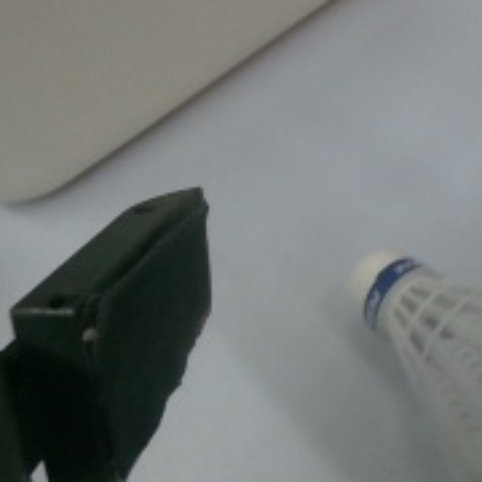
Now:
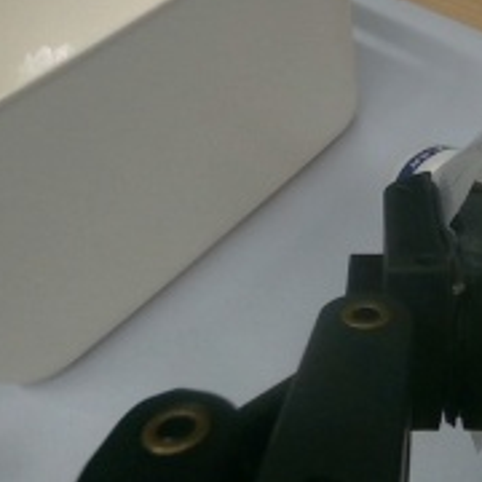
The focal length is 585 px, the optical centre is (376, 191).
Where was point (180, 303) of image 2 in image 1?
[191, 132]
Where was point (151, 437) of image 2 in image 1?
on the gripper
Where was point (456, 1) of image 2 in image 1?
out of view
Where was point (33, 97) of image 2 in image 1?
out of view
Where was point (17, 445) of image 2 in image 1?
out of view
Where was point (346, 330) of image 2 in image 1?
on the gripper
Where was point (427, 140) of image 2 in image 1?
out of view
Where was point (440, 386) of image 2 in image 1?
on the gripper
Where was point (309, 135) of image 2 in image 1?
out of view
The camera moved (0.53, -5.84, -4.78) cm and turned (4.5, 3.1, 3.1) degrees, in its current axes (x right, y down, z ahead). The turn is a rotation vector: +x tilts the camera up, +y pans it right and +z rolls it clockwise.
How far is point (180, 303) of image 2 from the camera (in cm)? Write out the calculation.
In image 1: (191, 132)
Lens distortion: small
Corrected for the turn = (191, 132) rotated by (-4.5, -3.1, -3.1) degrees = (155, 189)
Parallax in y = 189 - 303 = -114 px
Pixels from centre = 189 - 191 = -2 px
Depth = (focal length * move down - pixels from centre * move ahead) / parallax = (585 * (-5.84) - (-2) * (-4.78)) / (-114) = (-3416.4 - 9.56) / (-114) = -3425.96 / (-114) = 30.1 cm
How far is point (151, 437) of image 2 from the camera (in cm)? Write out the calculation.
In image 1: it moves with the camera, so can't triangulate
Depth by eye: about 5.6 cm
